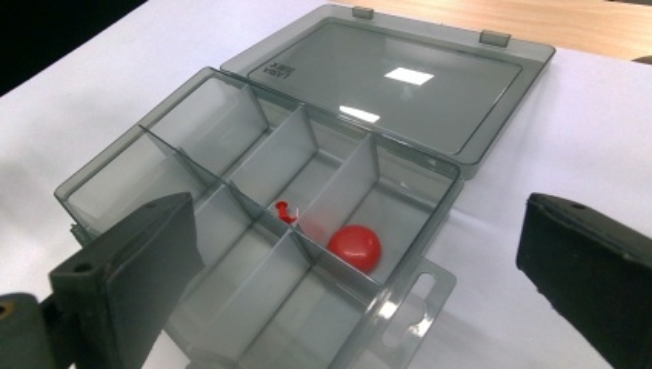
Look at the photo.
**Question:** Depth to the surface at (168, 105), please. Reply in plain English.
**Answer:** Estimated at 0.231 m.

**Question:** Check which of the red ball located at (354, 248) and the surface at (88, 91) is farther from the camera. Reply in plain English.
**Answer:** The surface at (88, 91) is deeper.

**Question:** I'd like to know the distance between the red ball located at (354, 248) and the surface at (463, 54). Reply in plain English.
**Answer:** Estimated: 0.173 m.

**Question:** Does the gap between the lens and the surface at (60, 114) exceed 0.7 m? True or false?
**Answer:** false

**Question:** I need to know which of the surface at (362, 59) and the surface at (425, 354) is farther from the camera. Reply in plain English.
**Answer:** My answer is the surface at (362, 59).

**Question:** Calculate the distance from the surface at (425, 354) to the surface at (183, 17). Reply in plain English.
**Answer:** My estimate is 0.424 m.

